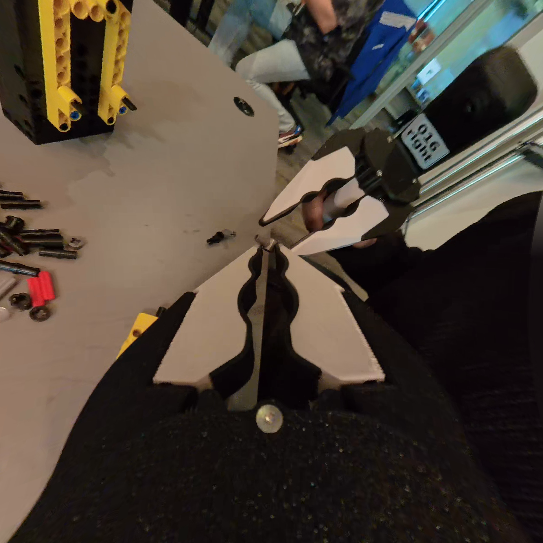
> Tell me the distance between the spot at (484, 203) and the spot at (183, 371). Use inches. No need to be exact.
About 110 inches.
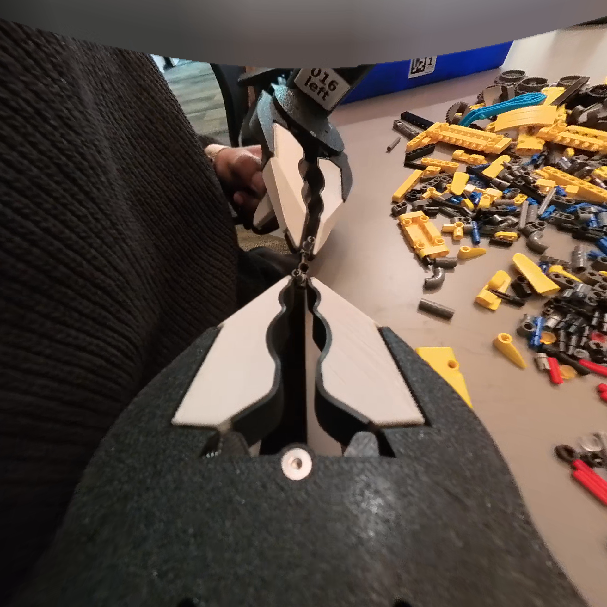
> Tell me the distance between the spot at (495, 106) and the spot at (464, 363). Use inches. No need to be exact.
About 13 inches.
